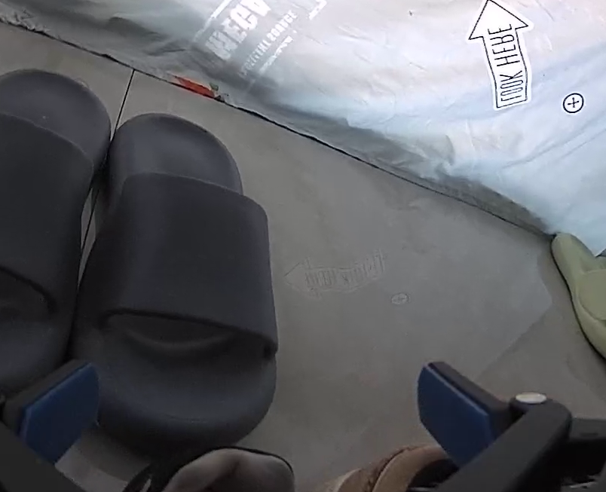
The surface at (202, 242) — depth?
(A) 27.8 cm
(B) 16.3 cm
(A) 27.8 cm
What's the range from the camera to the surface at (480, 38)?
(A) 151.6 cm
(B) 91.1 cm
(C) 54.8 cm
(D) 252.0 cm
(C) 54.8 cm
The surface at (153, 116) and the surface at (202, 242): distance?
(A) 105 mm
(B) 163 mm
(B) 163 mm
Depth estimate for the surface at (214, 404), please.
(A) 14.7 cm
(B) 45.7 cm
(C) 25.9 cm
(C) 25.9 cm
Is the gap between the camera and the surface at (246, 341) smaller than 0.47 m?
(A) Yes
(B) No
(A) Yes
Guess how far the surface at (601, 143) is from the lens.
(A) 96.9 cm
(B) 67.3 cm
(B) 67.3 cm
